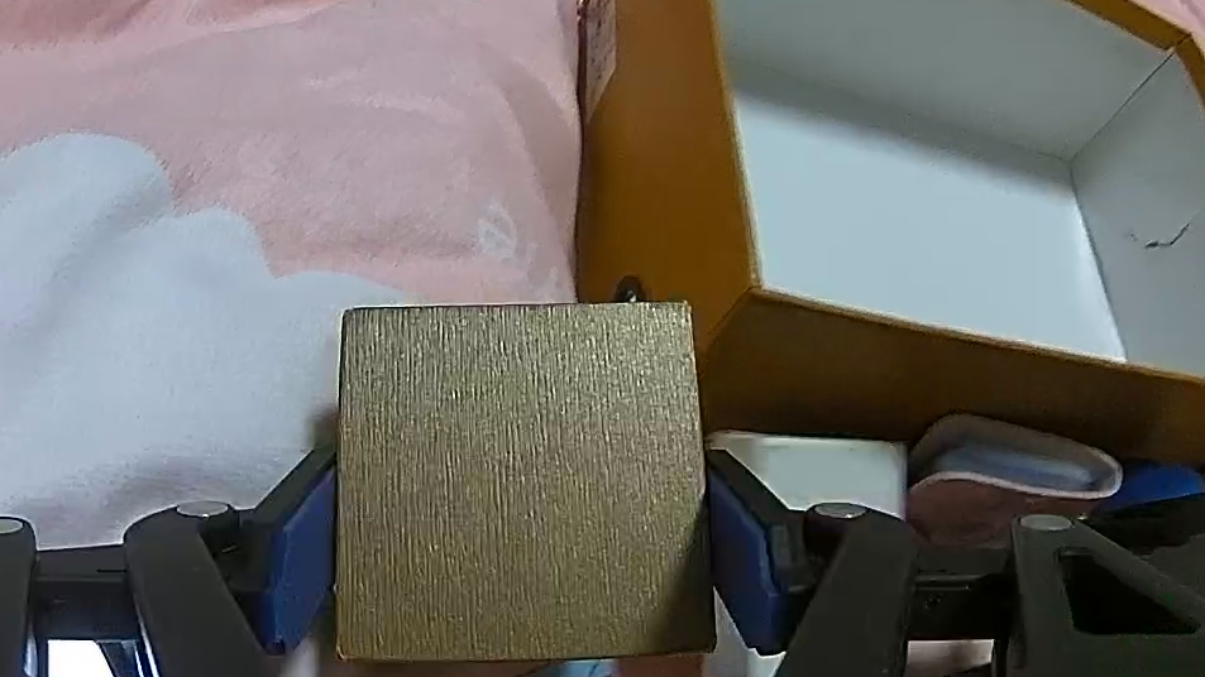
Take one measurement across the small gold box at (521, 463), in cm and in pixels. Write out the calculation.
Actual span ≈ 5.2 cm
Edges: (518, 305), (525, 660)
Span in pixels = √((525 - 518)² + (660 - 305)²) = 355 px
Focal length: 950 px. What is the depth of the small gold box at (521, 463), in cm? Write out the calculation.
Distance from the camera = focal length · actual span / span in pixels = 950 · 5.2 / 355 = 13.9 cm
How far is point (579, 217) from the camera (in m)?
0.302
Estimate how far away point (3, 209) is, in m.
0.155
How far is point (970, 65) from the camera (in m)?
0.407
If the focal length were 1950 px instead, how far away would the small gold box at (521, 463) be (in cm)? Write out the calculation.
Distance from the camera = focal length · actual span / span in pixels = 1950 · 5.2 / 355 = 28.6 cm
